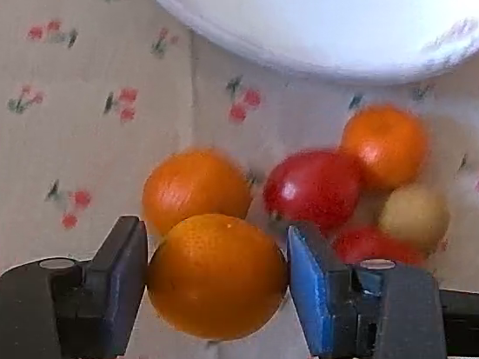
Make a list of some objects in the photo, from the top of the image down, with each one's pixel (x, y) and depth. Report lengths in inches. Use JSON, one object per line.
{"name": "red ball", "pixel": [323, 189], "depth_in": 8.4}
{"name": "beige ball", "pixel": [417, 216], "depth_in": 8.5}
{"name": "red ball", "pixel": [353, 247], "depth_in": 8.1}

